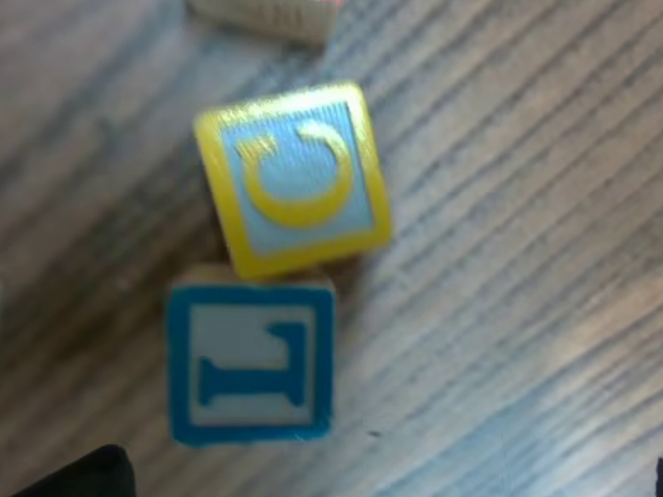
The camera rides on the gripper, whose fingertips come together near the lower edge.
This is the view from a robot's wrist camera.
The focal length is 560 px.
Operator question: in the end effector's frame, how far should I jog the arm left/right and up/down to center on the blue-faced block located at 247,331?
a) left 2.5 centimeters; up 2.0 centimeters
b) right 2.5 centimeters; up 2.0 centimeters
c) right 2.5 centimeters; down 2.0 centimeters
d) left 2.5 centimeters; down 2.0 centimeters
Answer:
a
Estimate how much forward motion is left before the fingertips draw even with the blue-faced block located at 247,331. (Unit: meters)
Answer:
0.015 meters.
